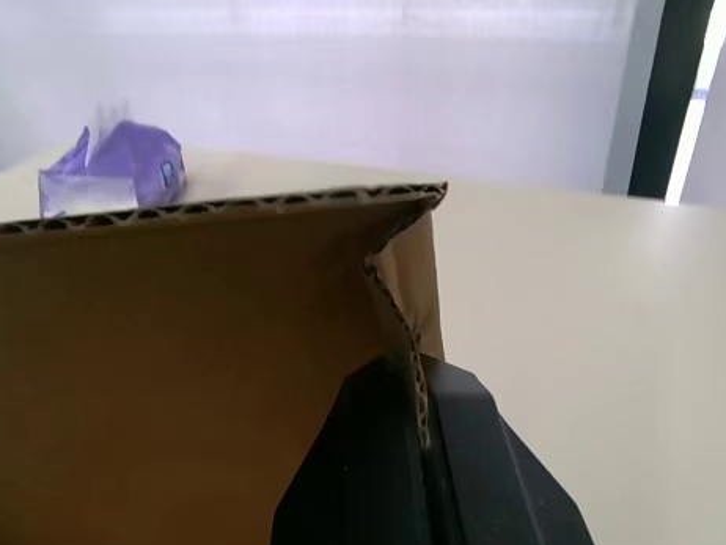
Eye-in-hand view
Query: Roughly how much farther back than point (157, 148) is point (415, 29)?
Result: Approx. 16.8 cm.
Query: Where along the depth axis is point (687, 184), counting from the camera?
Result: Approx. 79.0 cm.
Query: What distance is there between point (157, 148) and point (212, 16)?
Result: Approx. 36.6 cm.
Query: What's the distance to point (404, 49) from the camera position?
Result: Approx. 82.7 cm.
